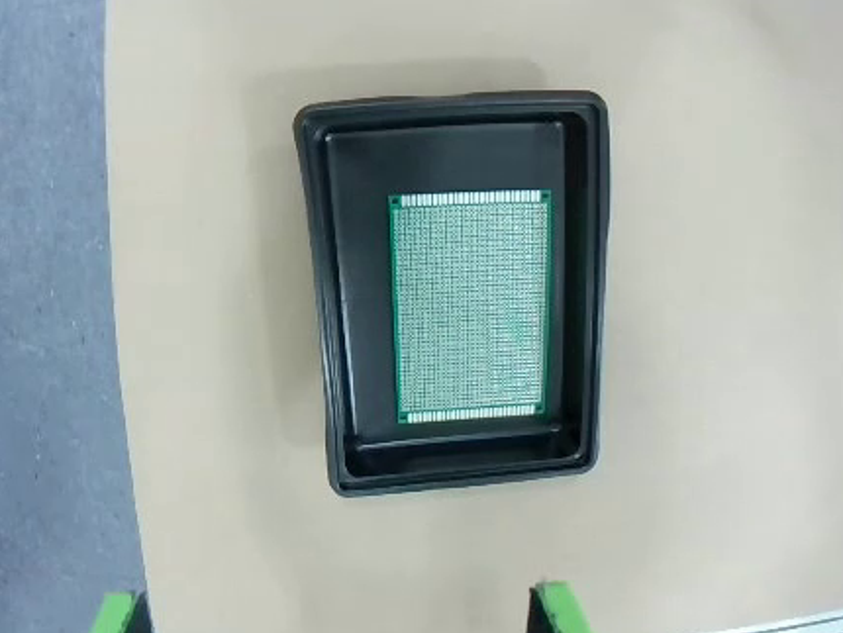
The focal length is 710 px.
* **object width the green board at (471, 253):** 0.081 metres
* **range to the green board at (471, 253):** 0.339 metres
